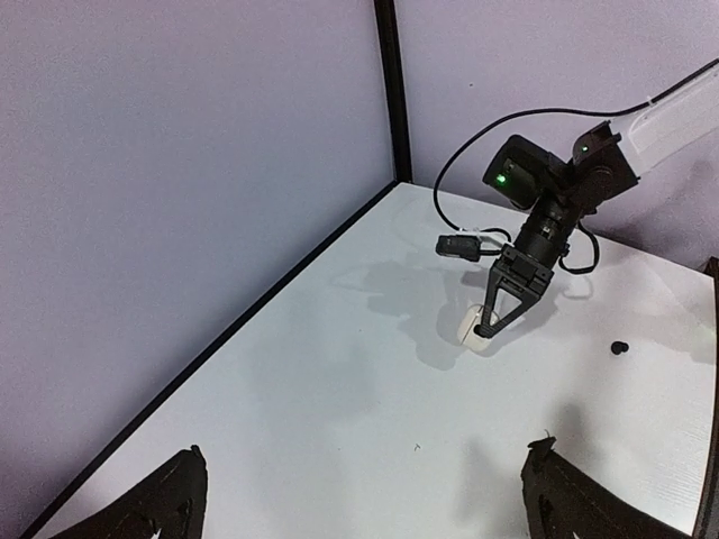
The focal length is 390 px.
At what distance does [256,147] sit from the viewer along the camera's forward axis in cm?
55.9

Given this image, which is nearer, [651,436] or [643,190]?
[651,436]

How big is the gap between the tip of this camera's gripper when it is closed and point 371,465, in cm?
36.1

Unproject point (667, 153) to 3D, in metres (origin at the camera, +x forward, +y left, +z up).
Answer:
(0.283, -0.319, 0.119)

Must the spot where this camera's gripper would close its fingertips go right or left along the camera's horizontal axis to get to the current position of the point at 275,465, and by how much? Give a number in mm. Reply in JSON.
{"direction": "left", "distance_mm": 95}

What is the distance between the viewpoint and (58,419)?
408mm

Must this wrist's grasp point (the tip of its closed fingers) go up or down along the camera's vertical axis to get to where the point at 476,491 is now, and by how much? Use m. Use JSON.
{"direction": "down", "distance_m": 0.188}

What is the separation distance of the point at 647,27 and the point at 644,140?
319mm

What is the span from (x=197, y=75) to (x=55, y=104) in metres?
0.191

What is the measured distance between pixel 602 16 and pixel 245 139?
1.986 ft

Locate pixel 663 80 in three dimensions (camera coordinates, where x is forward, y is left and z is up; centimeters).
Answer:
(42.3, -50.3, 30.8)

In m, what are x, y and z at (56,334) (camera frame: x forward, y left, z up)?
(0.388, 0.374, -0.080)

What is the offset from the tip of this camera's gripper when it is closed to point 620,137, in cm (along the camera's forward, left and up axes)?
(21.0, -26.5, 18.7)

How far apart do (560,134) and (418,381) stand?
51.2 centimetres

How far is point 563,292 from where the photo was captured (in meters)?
0.541

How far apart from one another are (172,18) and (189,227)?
0.288 metres

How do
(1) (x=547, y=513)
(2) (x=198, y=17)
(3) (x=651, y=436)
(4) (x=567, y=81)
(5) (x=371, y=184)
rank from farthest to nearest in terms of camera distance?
(5) (x=371, y=184) > (4) (x=567, y=81) > (2) (x=198, y=17) > (3) (x=651, y=436) > (1) (x=547, y=513)

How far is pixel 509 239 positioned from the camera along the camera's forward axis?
0.628 metres

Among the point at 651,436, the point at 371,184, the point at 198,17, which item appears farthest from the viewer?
the point at 371,184

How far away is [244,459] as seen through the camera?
0.436 metres

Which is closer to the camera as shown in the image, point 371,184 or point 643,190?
point 643,190

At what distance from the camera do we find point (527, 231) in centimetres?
41.1

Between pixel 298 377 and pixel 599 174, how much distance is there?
452mm

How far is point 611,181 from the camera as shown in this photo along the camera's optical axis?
326mm

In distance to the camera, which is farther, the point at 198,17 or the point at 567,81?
the point at 567,81

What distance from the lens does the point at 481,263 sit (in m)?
0.624

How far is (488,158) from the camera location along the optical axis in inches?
29.31
